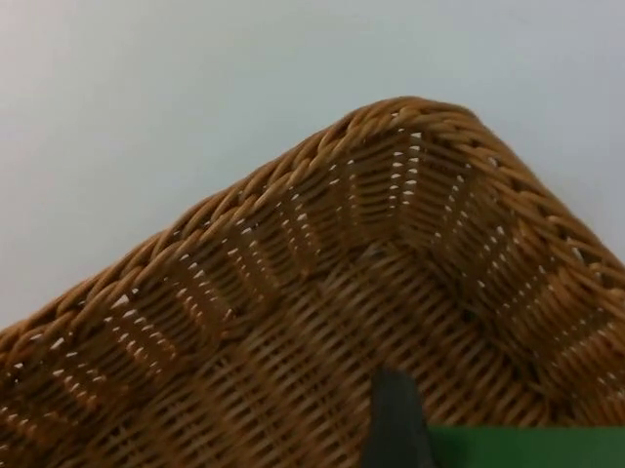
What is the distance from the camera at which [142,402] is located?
247 millimetres

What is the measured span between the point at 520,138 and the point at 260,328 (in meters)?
0.160

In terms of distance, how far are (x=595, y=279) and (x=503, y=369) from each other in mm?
59

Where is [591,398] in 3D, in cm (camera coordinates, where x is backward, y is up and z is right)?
(-22.8, -5.6, 10.6)

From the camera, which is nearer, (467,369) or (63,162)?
(467,369)

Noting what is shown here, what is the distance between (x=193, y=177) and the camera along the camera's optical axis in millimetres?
298

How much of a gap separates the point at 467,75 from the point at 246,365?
0.619ft

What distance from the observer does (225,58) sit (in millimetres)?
324

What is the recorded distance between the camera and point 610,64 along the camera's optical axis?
31.3 cm

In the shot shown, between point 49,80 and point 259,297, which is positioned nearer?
point 259,297

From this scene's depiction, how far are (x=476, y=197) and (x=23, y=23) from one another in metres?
0.272

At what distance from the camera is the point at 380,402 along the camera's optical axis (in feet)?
0.335

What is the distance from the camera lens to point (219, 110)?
312 millimetres

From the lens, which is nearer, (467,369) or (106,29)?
(467,369)

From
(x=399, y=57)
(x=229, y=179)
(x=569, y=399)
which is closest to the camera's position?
(x=569, y=399)

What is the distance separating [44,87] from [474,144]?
9.08 inches

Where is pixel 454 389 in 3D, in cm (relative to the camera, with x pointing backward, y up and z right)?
(-24.4, -5.7, 5.8)

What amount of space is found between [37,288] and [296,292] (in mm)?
122

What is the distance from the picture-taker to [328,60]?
32.1 centimetres

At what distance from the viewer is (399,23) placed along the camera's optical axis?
0.328 meters

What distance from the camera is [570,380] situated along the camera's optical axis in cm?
23.1

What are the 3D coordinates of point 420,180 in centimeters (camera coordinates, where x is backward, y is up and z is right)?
(-24.1, 2.8, 4.4)

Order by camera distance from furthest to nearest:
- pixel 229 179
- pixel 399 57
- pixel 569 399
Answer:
pixel 399 57, pixel 229 179, pixel 569 399
